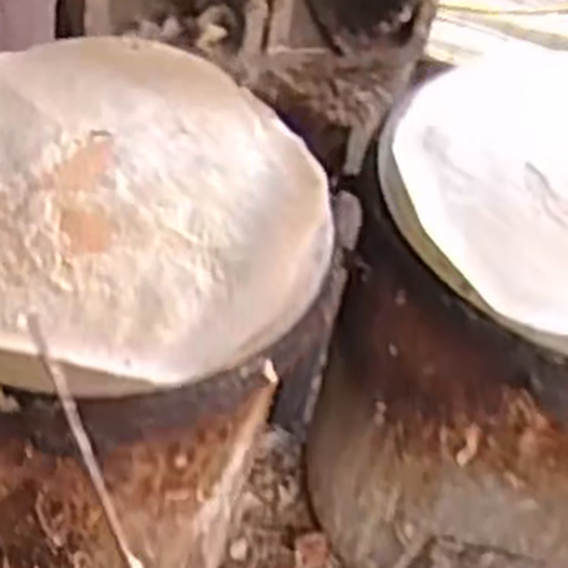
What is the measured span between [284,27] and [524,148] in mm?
305

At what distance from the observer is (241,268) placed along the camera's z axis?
75.5cm

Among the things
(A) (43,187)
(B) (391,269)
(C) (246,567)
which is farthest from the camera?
(C) (246,567)

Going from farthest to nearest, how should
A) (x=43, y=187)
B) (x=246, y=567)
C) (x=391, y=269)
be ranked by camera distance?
(x=246, y=567) > (x=391, y=269) > (x=43, y=187)

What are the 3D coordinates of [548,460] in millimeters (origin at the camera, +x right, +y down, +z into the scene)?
(215, 145, 901)

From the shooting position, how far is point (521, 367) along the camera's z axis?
804 mm

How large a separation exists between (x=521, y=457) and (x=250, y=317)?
0.30m

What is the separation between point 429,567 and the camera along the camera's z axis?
3.463 feet

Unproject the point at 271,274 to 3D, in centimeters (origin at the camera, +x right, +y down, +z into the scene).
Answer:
(-1.0, -0.7, 75.1)

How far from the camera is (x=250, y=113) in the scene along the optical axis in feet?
2.90

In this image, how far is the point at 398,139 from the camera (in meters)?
0.91

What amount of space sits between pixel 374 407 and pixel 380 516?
13.8 centimetres

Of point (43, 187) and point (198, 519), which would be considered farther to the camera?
point (198, 519)

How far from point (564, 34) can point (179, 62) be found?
75.4cm

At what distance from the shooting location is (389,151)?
0.90m

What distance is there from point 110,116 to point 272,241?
7.19 inches

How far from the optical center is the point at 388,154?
895mm

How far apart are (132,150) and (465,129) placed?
297mm

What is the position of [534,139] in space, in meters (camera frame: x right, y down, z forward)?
(0.214, -0.125, 0.929)

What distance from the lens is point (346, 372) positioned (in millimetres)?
1037

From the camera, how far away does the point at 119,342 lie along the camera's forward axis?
2.282ft

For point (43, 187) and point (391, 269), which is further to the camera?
point (391, 269)
